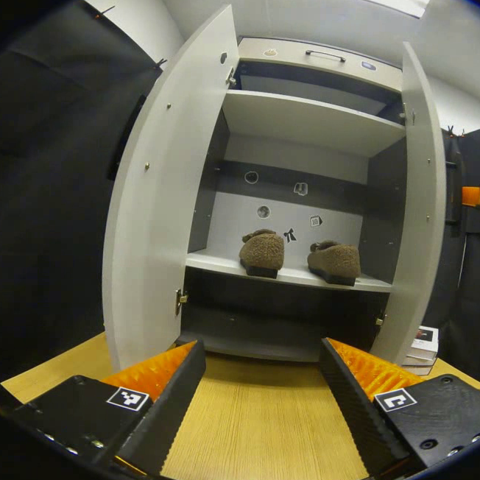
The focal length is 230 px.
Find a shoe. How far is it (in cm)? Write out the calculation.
Pixel: (261, 251)
Endpoints: (240, 250), (284, 255)
Size in the image = sqrt((284 - 240)**2 + (255 - 250)**2) = 44 px
Physical size ~ 8.3 cm
Depth = focal length * physical size / size in the image = 230 * 8.3 / 44 = 43.4 cm
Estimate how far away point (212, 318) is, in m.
0.658
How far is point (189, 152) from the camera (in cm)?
38.5
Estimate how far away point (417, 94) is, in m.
0.389
